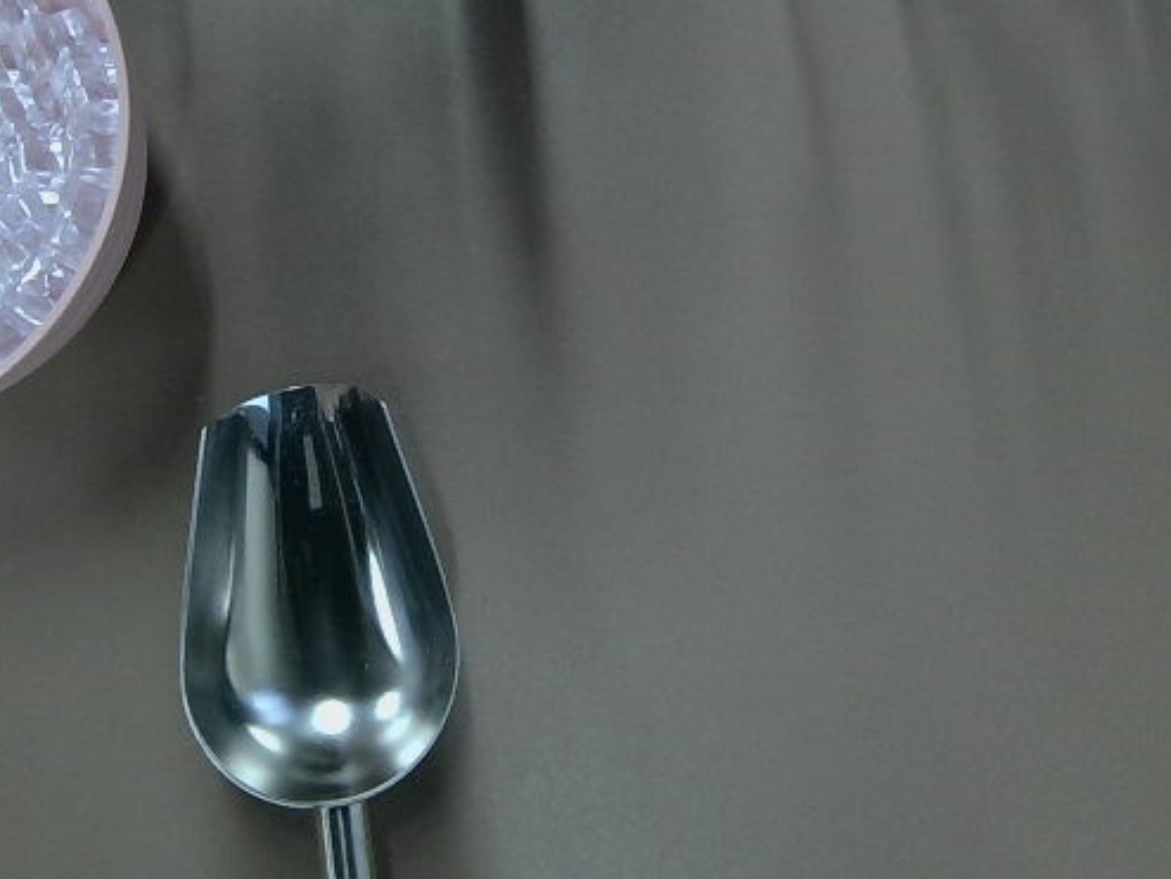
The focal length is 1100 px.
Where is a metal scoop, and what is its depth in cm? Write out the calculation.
Pixel: (318, 640)
Edges: (318, 387), (318, 813)
Size in the image = 813 - 387 = 426 px
Actual size ≈ 15.0 cm
Distance = focal length × actual size / size in the image = 1100 × 15.0 / 426 = 38.7 cm
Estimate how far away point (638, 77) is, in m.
0.423
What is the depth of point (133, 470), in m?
0.428
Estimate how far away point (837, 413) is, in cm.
40.5
